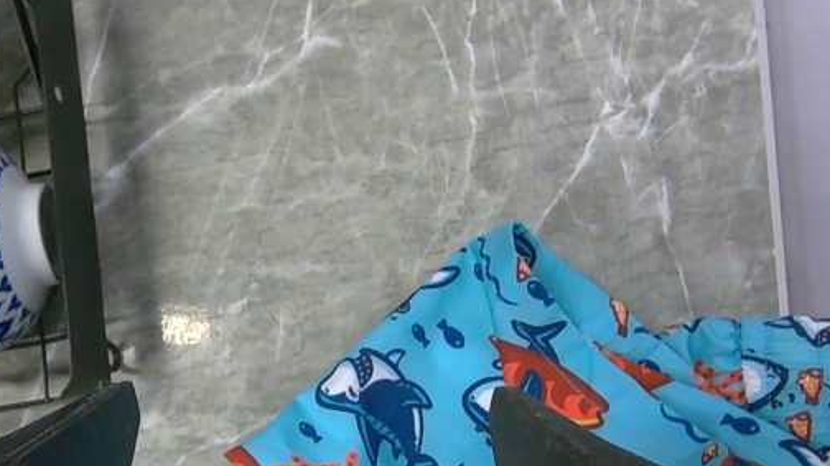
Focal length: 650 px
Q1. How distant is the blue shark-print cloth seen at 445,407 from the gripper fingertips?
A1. It's 20.9 cm.

